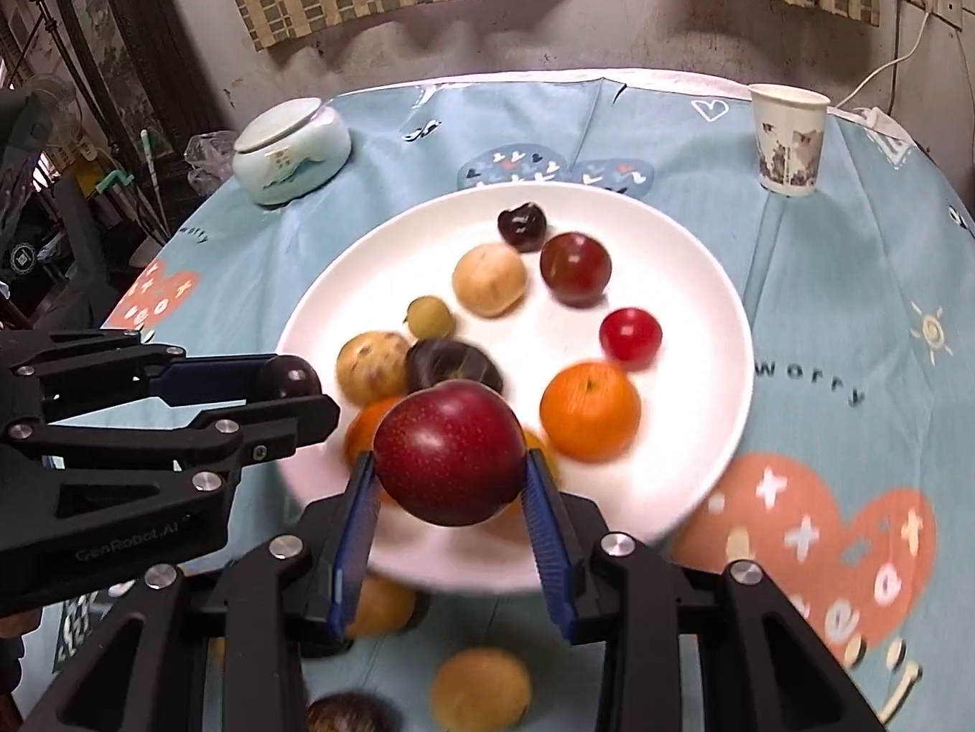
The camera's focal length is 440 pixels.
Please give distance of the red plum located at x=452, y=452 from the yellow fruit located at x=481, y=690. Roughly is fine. 100 mm
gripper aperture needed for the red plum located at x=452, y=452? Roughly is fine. 37 mm
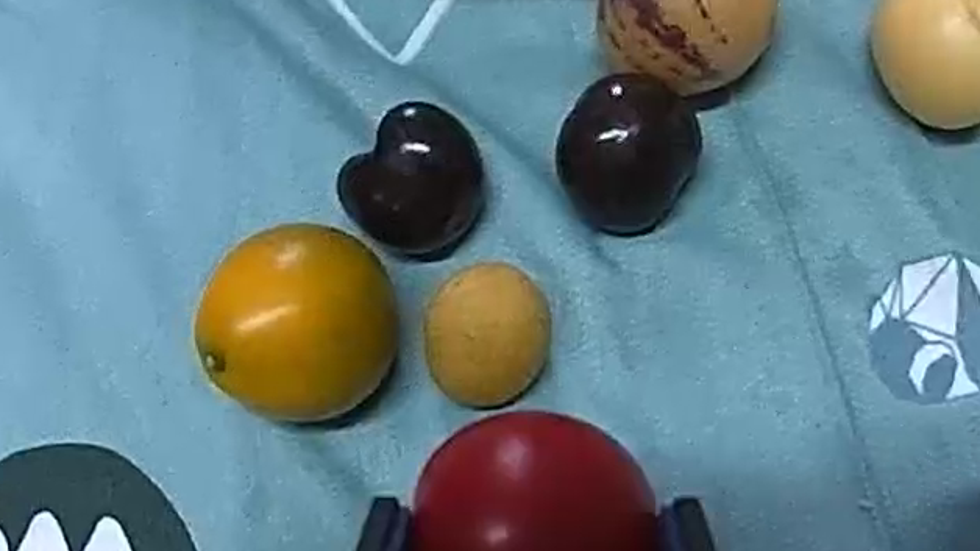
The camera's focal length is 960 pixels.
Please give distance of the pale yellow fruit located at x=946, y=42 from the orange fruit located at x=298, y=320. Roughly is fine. 145 mm
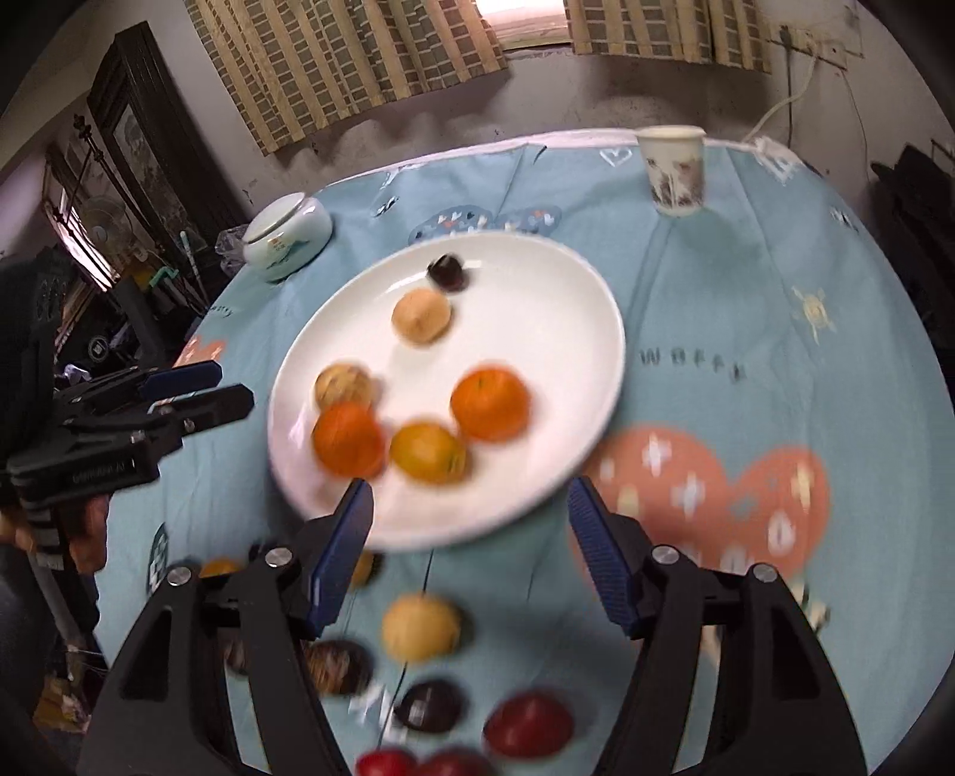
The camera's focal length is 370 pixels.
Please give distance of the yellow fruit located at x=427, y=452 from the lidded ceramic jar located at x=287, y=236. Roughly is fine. 382 mm
